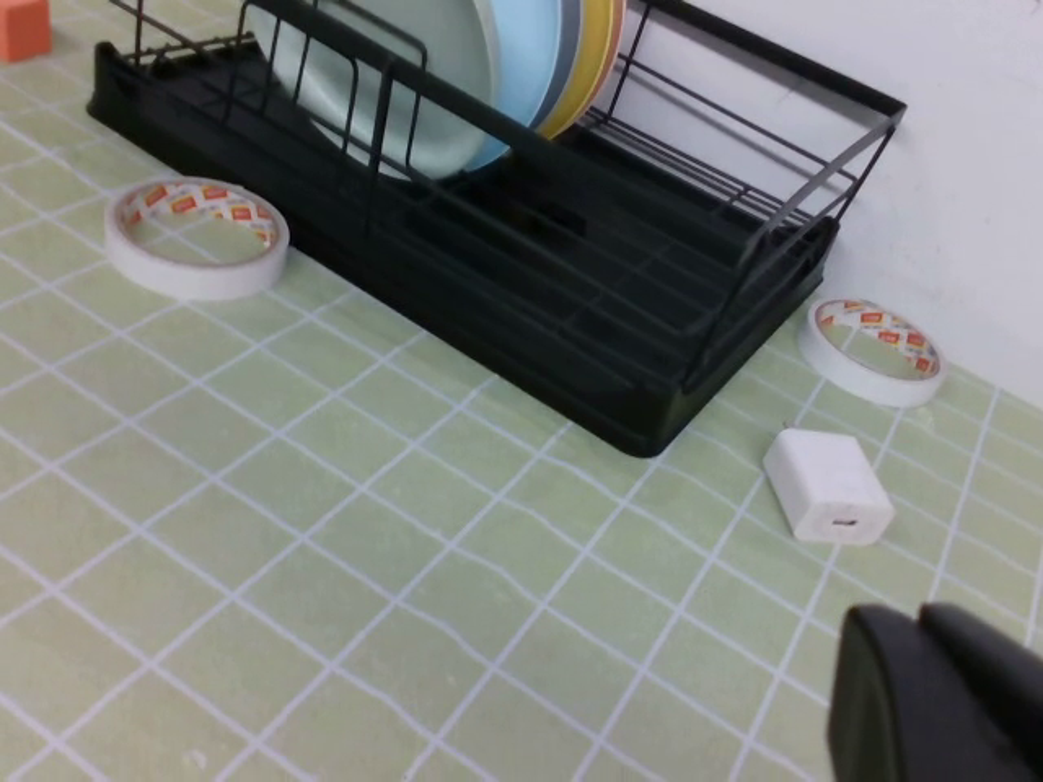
Sorting the white charger cube near 835,500 and the orange block near 35,25 by pixel x in ascending order, which comes first, the white charger cube near 835,500 or the orange block near 35,25?
The orange block.
Suppose the white charger cube near 835,500 leans over sideways onto the orange block near 35,25. Which side of the white charger cube near 835,500 should be propped, right or left, camera's view?
Left.
If the photo were read like a map with north at the top, which of the orange block near 35,25 or the white charger cube near 835,500 would be further south?
The white charger cube.
